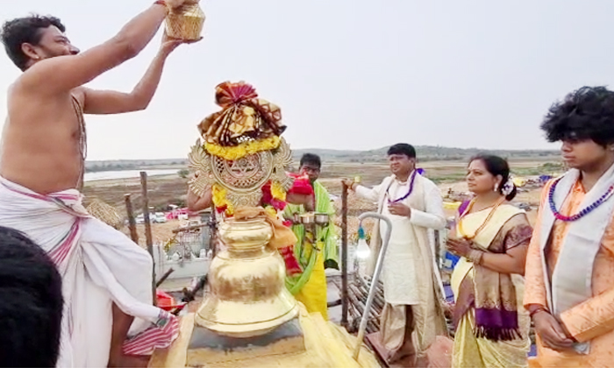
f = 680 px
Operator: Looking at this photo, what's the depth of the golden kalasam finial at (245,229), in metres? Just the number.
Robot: 2.965
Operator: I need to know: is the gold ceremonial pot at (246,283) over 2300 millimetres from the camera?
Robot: Yes.
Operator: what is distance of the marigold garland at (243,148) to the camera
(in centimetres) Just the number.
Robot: 308.9
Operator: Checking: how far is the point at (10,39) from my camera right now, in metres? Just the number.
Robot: 3.231
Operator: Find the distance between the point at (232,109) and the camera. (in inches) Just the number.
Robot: 122.8
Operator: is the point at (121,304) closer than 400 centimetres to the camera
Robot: Yes.
